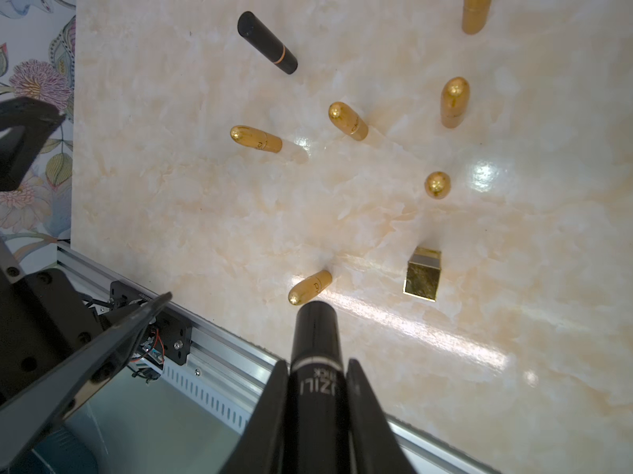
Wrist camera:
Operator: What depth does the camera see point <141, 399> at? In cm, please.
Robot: It's 47.5 centimeters away.
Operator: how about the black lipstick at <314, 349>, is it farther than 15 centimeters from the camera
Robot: no
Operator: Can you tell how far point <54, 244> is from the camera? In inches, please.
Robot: 22.2 inches, roughly.
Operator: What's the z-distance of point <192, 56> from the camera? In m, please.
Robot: Looks like 0.352 meters.
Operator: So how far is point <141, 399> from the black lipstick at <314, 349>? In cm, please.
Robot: That's roughly 54.6 centimeters.
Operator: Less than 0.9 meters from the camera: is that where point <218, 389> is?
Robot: yes
